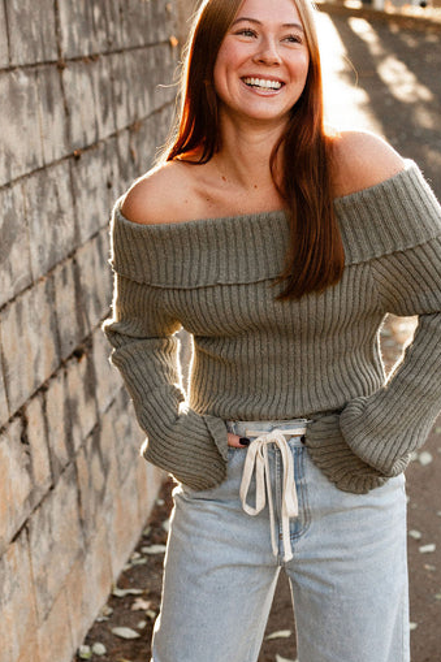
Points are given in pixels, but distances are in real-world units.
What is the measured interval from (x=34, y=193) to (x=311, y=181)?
158 centimetres

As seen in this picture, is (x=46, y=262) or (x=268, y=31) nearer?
(x=268, y=31)

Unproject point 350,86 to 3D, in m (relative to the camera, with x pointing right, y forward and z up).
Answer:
(1.61, 16.37, 3.04)

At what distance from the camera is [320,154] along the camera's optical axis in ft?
8.62

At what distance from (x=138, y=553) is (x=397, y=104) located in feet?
35.7

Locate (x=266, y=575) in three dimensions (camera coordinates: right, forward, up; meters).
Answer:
(0.10, 2.78, -0.52)

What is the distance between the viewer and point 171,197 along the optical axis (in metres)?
2.69

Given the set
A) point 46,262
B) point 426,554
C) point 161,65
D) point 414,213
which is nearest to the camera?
point 414,213

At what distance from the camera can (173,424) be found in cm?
277

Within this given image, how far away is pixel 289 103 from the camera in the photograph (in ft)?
8.58

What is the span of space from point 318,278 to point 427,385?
1.02 feet

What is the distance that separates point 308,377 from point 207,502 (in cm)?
34

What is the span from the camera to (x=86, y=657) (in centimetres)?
438

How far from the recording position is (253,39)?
2629mm

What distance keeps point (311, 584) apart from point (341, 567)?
0.26ft

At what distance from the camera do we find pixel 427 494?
19.5 feet

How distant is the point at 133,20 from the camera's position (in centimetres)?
593

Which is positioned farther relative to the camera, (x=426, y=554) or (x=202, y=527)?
(x=426, y=554)

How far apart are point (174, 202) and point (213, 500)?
24.7 inches

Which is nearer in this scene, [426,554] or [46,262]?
[46,262]

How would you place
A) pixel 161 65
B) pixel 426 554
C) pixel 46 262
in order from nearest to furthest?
pixel 46 262
pixel 426 554
pixel 161 65

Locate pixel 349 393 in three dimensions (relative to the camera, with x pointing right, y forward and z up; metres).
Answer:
(0.27, 2.73, -0.13)

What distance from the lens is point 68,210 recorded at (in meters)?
4.44
